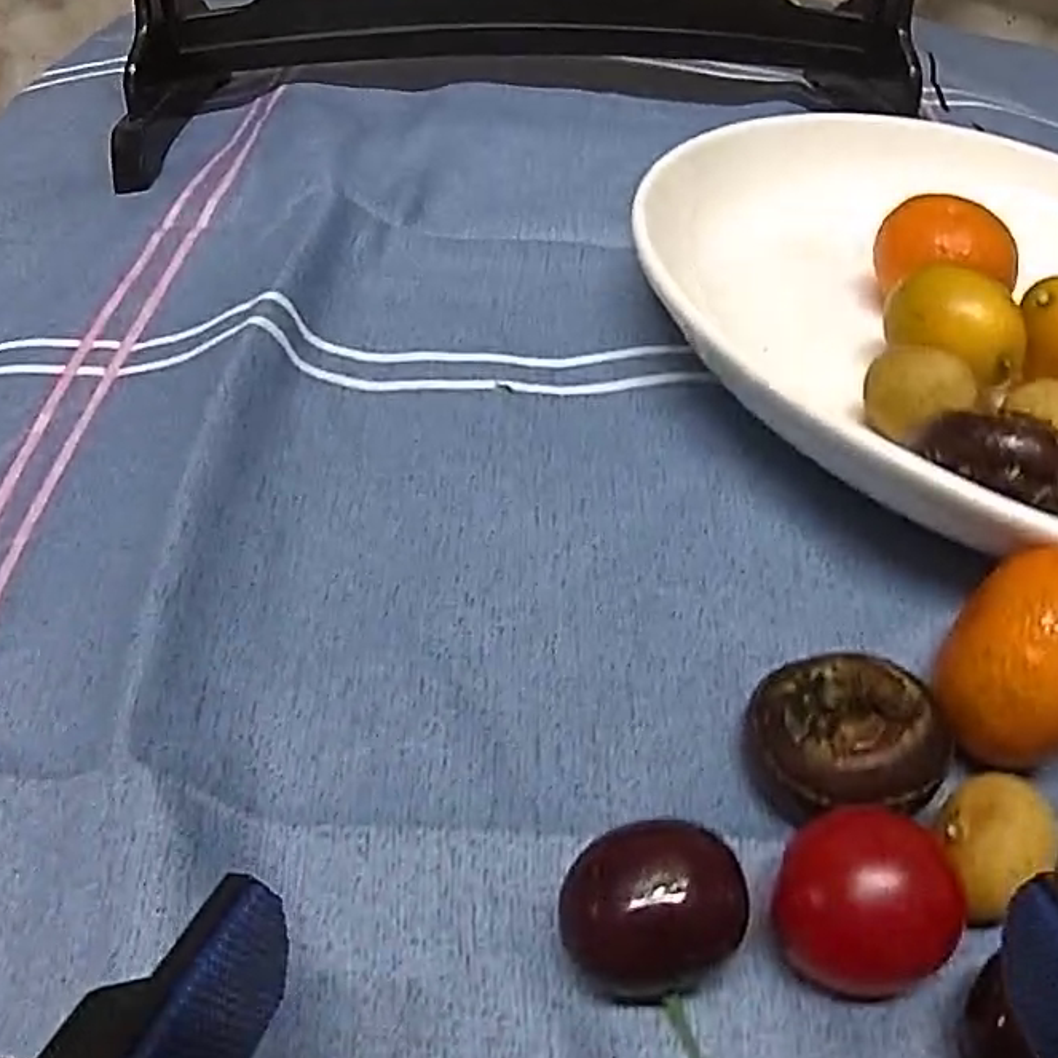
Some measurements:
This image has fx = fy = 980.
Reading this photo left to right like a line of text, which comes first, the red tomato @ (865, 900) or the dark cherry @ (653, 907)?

The dark cherry.

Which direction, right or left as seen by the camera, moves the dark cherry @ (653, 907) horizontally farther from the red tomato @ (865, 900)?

Left.

